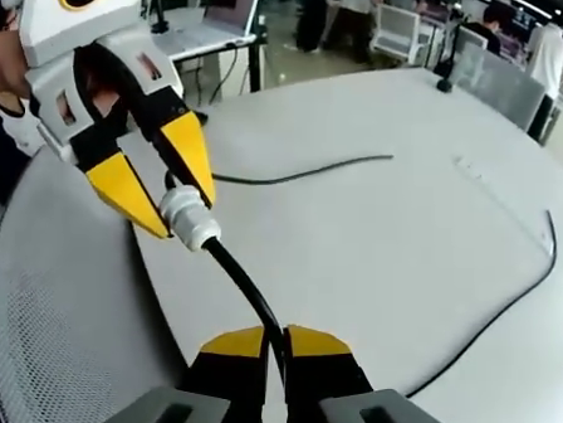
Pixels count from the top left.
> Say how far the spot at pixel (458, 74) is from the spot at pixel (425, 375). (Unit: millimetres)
~1170 millimetres.
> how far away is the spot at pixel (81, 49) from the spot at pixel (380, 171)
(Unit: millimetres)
~442 millimetres.
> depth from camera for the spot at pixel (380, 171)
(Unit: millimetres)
~435 millimetres.
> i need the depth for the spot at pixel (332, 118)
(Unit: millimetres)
~543 millimetres.
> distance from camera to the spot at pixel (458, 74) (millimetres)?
~860 millimetres.
